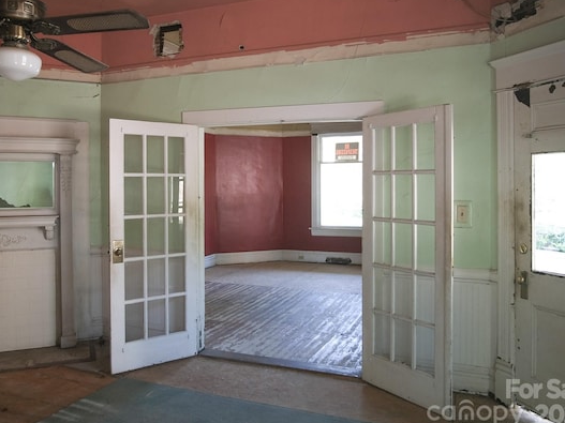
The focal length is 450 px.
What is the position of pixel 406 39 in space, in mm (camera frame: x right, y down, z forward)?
(924, -1285, 3379)

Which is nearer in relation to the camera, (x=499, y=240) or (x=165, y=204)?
(x=499, y=240)

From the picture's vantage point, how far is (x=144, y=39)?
4150 millimetres

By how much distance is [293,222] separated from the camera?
9.49 metres

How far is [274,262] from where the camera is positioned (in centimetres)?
924

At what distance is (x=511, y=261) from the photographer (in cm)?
310

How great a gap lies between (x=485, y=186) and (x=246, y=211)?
6.30 meters

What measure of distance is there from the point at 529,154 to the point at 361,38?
58.4 inches

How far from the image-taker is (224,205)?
8955 millimetres

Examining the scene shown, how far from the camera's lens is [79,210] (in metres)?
4.27

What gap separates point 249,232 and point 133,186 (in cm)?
555

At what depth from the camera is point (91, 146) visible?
432 centimetres

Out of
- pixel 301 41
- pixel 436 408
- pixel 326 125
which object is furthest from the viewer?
pixel 326 125

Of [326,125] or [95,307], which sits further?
[326,125]

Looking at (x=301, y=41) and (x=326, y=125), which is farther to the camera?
(x=326, y=125)

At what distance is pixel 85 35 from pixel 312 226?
5.97 m

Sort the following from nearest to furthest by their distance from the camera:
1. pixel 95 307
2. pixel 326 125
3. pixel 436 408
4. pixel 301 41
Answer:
pixel 436 408, pixel 301 41, pixel 95 307, pixel 326 125

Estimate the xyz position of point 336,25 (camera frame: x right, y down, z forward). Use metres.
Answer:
(0.42, -1.47, 3.57)

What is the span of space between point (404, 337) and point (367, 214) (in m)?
0.94

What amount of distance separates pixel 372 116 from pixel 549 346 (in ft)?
6.35

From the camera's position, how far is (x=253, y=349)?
4153 millimetres

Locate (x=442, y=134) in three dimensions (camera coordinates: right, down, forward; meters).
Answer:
(1.03, -0.50, 2.92)

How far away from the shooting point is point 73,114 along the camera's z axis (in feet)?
13.9
